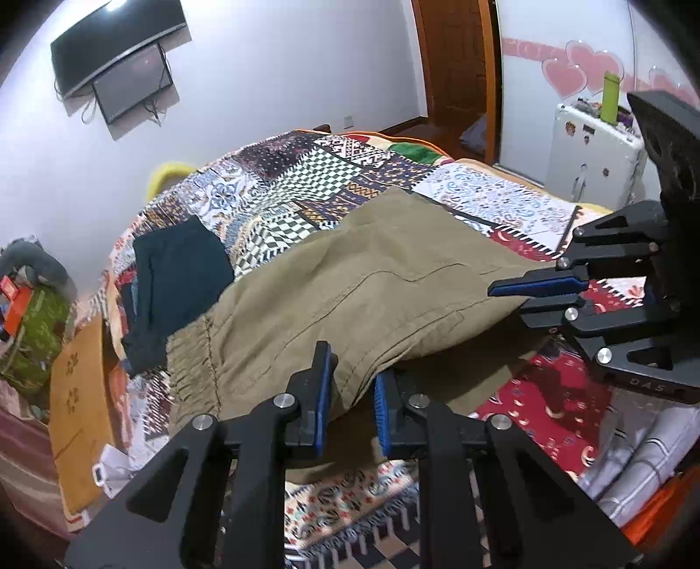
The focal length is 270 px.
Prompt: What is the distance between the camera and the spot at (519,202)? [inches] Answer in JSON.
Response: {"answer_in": 13.2}

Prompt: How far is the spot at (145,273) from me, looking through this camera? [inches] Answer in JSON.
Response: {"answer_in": 16.6}

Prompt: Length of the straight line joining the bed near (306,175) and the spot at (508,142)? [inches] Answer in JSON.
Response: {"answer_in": 47.0}

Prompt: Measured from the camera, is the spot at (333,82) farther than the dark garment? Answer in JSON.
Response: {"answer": true}

